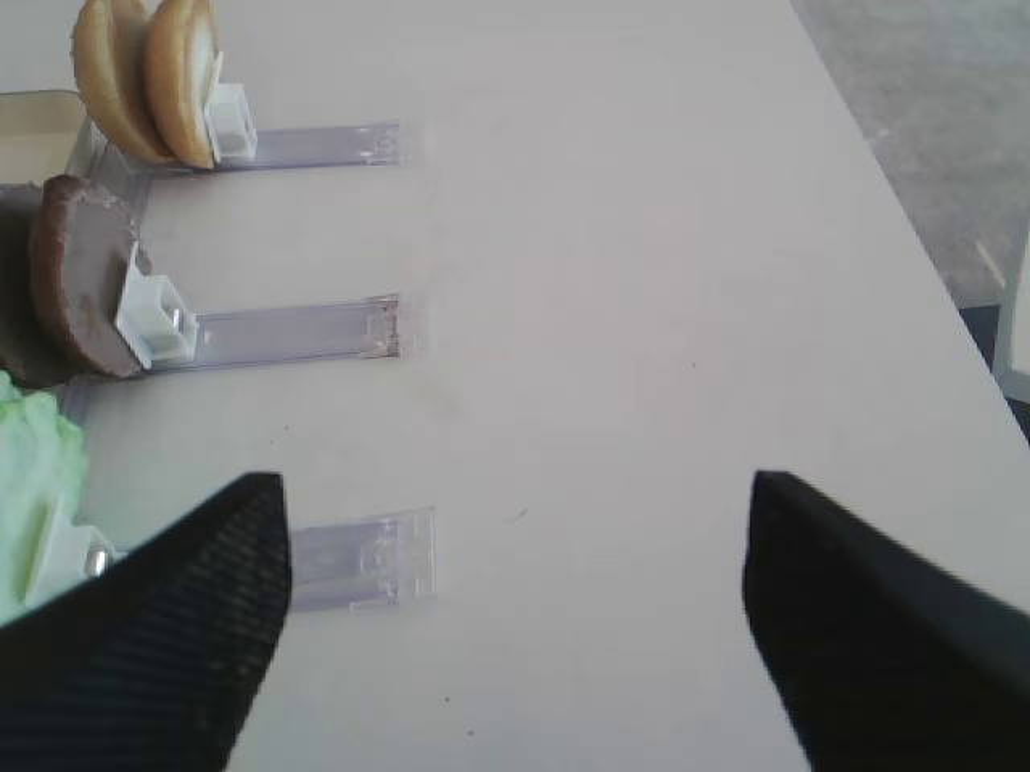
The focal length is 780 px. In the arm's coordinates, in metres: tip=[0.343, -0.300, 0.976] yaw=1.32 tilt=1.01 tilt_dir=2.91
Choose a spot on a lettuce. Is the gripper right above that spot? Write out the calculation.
Lettuce: pixel (36, 481)
Where the gripper would land: (532, 764)
Gap right in the image ~ -0.179 m
Gap up in the image ~ 0.082 m
Image right, in the arm's axes = (cos(yaw), sin(yaw)) = (cos(1.32), sin(1.32)) = (0.248, 0.969)
Image up, in the arm's axes = (-sin(yaw), cos(yaw)) = (-0.969, 0.248)
Move = gap right * image right + gap up * image up = -0.179 * (0.248, 0.969) + 0.082 * (-0.969, 0.248) = (-0.124, -0.153) m
Target = tip + move = (0.343, -0.300) + (-0.124, -0.153) = (0.219, -0.453) m
Length of the move = sqrt((-0.124)**2 + (-0.153)**2) = 0.197 m
Lined up (within 0.02 m)? 0.197 >= 0.02, so no
